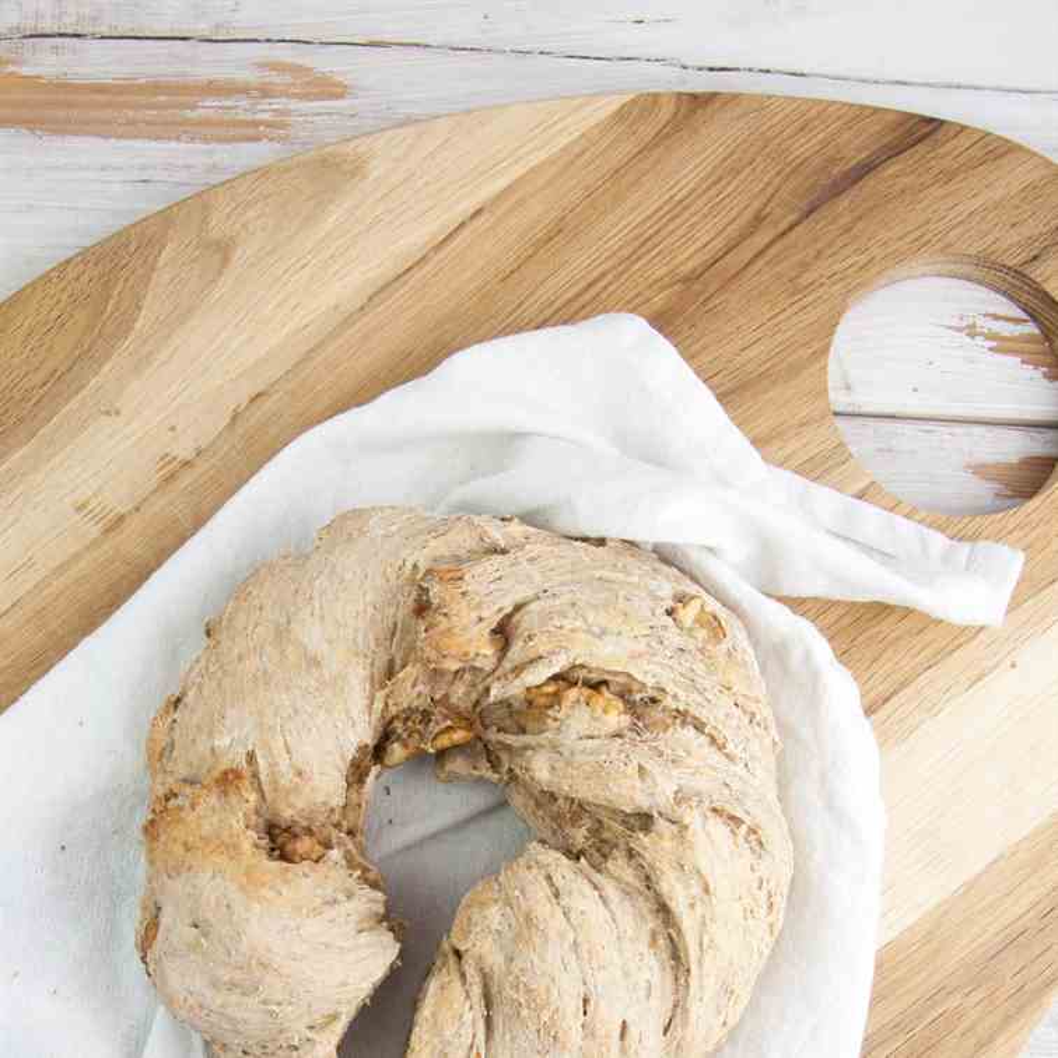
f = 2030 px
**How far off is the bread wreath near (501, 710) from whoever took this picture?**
Roughly 68.7 cm.

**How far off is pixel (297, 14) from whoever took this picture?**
Roughly 85.3 cm.

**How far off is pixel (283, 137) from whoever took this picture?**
Roughly 84.7 cm.

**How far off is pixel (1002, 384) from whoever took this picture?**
Roughly 82.3 cm.

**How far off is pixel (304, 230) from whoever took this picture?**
Roughly 77.1 cm.

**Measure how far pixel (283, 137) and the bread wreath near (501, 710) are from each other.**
Roughly 29.1 cm.

